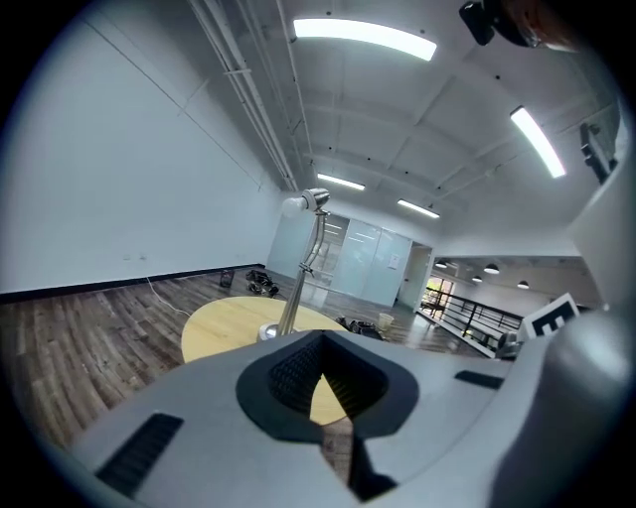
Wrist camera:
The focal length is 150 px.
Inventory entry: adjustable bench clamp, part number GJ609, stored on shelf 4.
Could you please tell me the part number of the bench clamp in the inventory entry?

The bench clamp's part number is GJ609.

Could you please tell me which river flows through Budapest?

The Danube

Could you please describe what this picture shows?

A wide-angle view from a grey gripper shows a round wooden table with a metal lamp-like object on it, in a large white room with a dark wood-look floor and bright ceiling lights.

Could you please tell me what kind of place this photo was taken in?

It was taken indoors, in a spacious office-like or workshop-like room with white walls.

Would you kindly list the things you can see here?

There is a grey gripper, a round wooden table, a metal lamp-like object, long ceiling lights, frosted glass panels, a railing and some dark items on the floor.

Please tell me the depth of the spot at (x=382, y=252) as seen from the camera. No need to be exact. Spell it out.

fifteen feet

